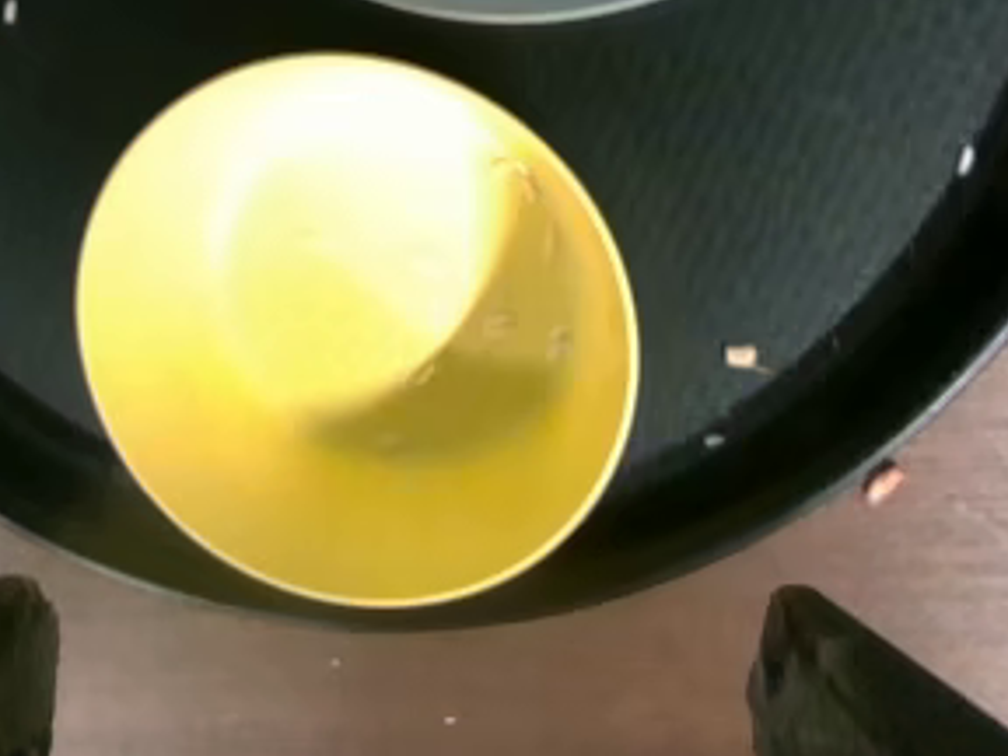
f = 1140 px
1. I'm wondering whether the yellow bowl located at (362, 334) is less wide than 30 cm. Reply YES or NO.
YES
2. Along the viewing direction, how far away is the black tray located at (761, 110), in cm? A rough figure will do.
about 25 cm
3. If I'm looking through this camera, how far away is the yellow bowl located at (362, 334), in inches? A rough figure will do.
about 11 in
